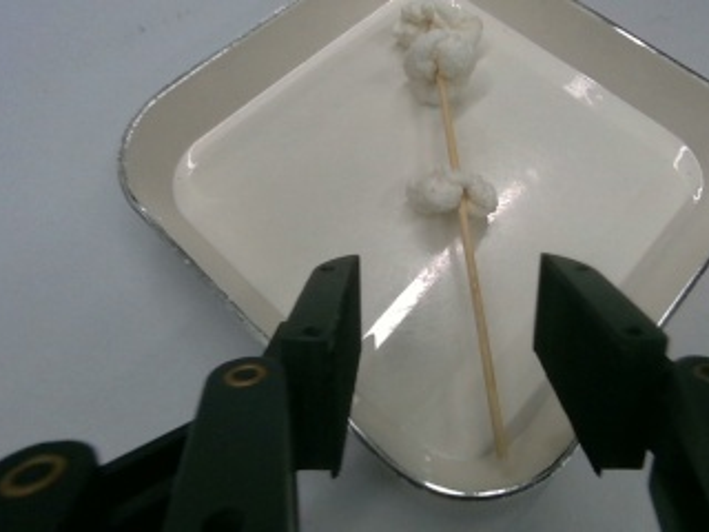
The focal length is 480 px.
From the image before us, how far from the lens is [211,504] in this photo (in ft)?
0.16

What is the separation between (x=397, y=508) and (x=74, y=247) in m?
0.12

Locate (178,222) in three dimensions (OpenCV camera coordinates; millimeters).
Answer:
(-51, -13, 147)

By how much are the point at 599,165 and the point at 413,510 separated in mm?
119

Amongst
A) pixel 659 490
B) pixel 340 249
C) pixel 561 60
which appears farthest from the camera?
pixel 561 60

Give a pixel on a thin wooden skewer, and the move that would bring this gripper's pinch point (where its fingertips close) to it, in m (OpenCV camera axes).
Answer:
(477, 291), offset (0.015, 0.000, 0.024)

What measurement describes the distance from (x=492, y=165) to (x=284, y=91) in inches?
2.98

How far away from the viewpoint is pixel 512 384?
126 mm

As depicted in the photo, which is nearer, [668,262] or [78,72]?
[668,262]

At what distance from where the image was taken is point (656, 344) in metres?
0.06

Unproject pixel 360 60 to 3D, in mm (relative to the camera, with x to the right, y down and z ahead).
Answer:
(2, -74, 173)

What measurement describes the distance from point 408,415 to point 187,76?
0.390 ft

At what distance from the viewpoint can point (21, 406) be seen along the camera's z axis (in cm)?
13.5

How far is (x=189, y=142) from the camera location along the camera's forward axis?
16.0 cm

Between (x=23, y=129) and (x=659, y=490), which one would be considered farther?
(x=23, y=129)

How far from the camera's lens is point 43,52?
0.19 m

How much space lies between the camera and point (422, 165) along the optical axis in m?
0.15

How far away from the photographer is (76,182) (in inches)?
6.38
